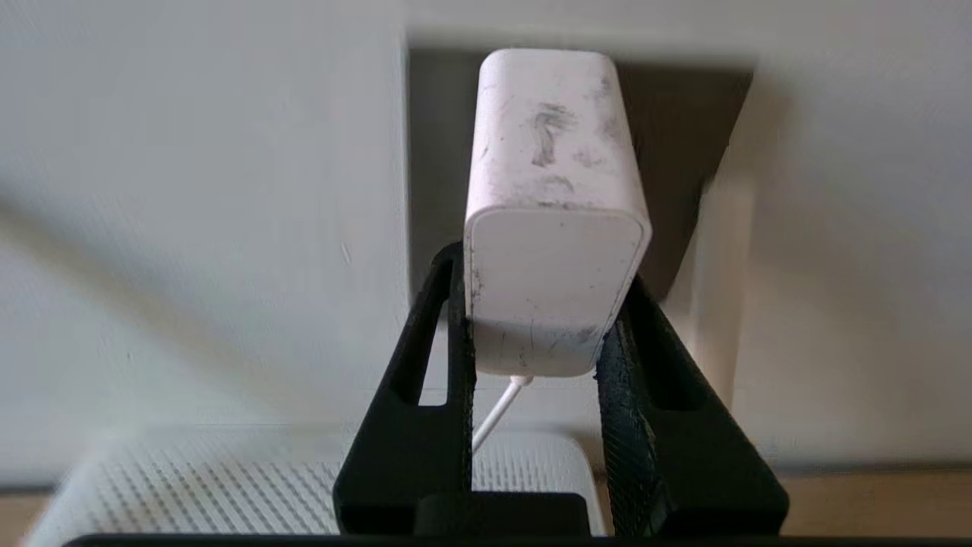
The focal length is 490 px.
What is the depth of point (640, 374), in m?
0.086
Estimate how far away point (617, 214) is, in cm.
8.1
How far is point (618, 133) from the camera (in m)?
0.093
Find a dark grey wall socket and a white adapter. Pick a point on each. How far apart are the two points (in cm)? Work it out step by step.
Dark grey wall socket: at (683, 99), depth ≈ 12.7 cm
White adapter: at (558, 229), depth ≈ 8.4 cm
Difference across the image ≈ 5.5 cm
Depth difference = 12.7 − 8.4 = 4.3 cm
Distance = √(difference across the image² + depth difference²) = √(5.5² + 4.3²) = 7.0 cm
